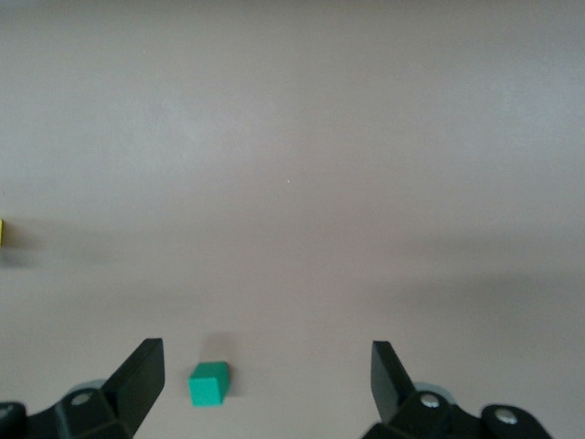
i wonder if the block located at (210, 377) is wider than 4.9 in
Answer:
Nope
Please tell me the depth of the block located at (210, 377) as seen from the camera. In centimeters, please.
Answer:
Maybe 55.0 cm.
